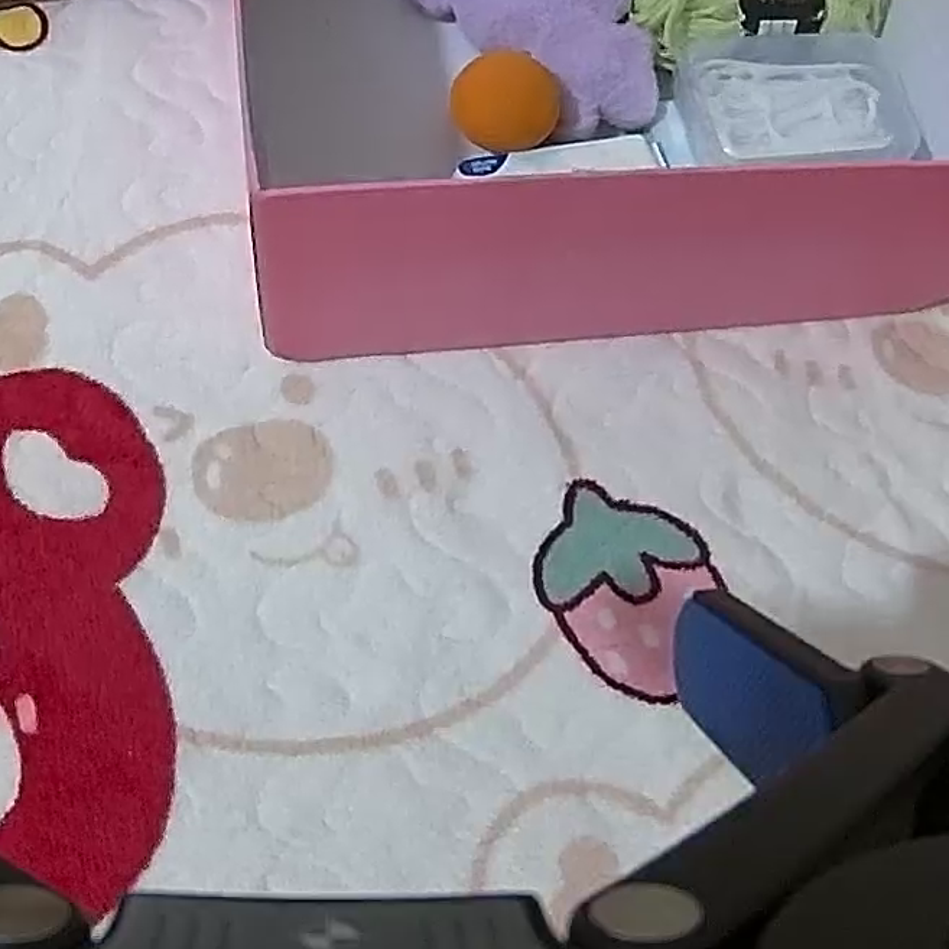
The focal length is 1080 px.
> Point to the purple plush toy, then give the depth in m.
(530, 16), 0.414 metres
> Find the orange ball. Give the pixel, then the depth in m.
(504, 98), 0.389 metres
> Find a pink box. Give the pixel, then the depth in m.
(646, 254), 0.332 metres
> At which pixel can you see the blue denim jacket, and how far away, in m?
I can't spot any blue denim jacket.
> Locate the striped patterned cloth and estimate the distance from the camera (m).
I can't tell, because I don't see any striped patterned cloth.
